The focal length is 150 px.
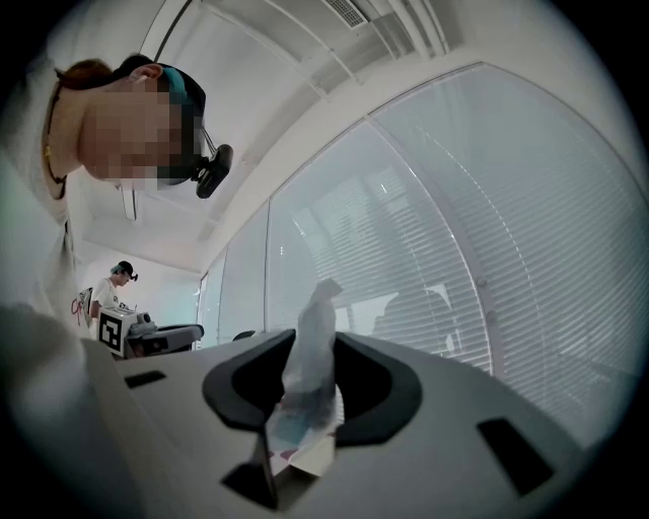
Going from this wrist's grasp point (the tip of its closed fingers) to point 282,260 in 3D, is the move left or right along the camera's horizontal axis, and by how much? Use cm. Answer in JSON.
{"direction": "left", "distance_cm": 23.8}

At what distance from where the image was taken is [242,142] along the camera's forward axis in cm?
172.4

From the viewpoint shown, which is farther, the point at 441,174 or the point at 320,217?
the point at 320,217

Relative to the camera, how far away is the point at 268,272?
1.105 m

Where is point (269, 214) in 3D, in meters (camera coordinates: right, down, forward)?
(-0.455, -0.410, 1.349)

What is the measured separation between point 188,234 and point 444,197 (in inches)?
177.12

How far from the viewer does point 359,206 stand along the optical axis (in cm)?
71.8

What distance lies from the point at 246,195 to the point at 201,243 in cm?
260.4

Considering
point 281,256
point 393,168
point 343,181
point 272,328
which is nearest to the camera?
point 393,168

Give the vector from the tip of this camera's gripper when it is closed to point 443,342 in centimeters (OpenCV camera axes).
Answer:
(39.8, 20.8, 25.9)

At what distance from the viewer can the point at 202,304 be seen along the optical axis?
102.48 inches

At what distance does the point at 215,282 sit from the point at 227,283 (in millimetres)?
658

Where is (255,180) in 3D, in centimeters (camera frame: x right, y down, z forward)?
(-89.8, -110.2, 194.5)

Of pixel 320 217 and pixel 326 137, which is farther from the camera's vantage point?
pixel 326 137

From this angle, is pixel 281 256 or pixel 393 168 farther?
pixel 281 256

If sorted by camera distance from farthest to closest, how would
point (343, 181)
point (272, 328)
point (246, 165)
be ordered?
1. point (246, 165)
2. point (272, 328)
3. point (343, 181)

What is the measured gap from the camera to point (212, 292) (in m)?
2.112

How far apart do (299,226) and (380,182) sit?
1.826 ft

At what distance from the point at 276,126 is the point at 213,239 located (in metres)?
2.532

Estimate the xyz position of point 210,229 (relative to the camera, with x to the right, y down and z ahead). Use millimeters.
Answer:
(-2545, -686, 3146)

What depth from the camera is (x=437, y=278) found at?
1.418ft

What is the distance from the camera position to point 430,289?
1.441 ft

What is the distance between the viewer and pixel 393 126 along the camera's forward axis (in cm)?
67.4

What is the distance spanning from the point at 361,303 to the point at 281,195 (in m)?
1.144

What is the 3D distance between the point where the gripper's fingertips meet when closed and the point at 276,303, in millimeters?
919

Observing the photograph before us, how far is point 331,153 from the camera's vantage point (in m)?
0.985

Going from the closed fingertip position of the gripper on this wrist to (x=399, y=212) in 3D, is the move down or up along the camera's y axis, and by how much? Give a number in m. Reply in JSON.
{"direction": "up", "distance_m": 0.245}
